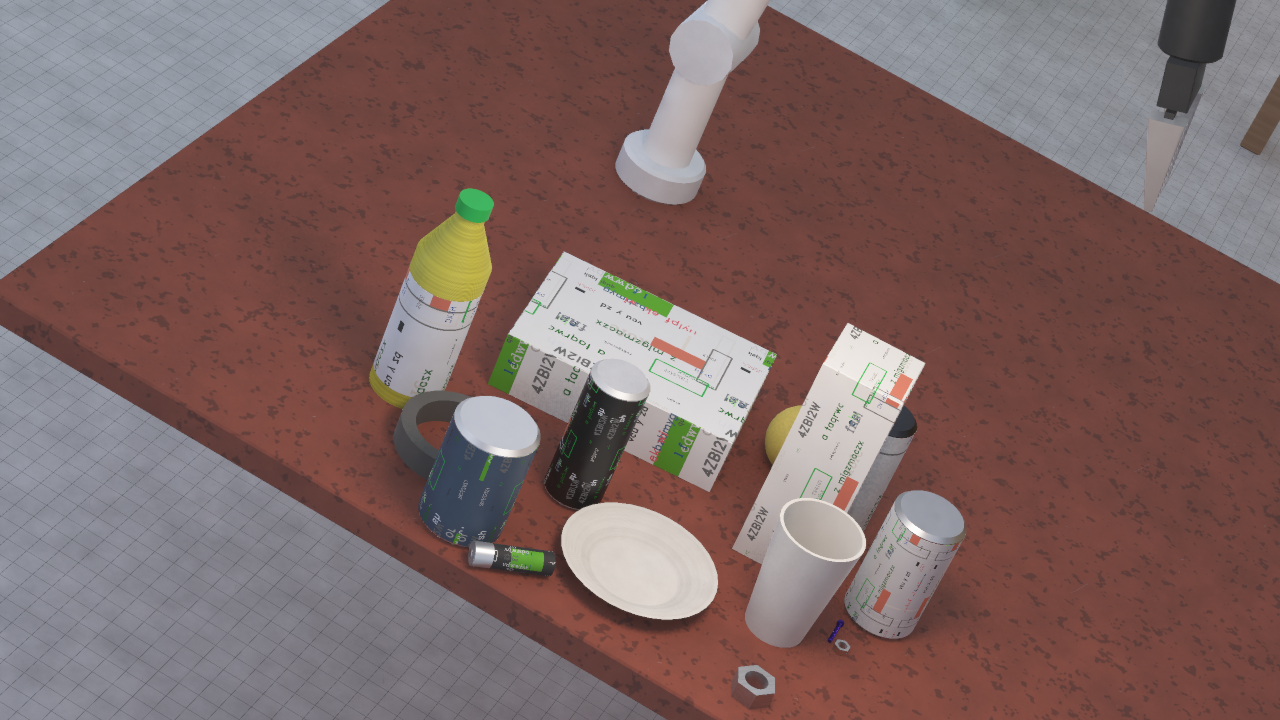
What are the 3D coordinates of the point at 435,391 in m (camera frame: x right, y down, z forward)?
(-0.177, 0.027, 2.415)

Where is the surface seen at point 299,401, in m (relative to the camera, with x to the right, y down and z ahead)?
(-0.291, 0.035, 2.379)

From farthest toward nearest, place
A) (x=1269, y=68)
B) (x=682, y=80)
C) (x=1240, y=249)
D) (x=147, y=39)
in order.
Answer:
1. (x=1269, y=68)
2. (x=1240, y=249)
3. (x=147, y=39)
4. (x=682, y=80)

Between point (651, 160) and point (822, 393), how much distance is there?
56.4 centimetres

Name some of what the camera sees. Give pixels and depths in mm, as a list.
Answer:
- can [905,564]: 2348 mm
- cup [802,569]: 2282 mm

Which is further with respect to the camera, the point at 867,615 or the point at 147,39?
the point at 147,39

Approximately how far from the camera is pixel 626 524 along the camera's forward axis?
2.383 metres

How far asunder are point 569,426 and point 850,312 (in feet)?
1.693

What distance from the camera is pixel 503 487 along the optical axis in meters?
2.266

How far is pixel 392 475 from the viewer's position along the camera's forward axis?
234.5cm

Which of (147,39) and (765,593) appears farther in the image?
(147,39)

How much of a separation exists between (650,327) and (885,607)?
0.353 m

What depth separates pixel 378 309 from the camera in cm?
252.0

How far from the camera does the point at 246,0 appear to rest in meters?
4.092

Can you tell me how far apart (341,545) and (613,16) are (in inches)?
27.20

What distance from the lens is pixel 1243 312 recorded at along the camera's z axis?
306.1 centimetres

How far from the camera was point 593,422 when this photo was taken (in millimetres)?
2334

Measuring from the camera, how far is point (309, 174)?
104.29 inches
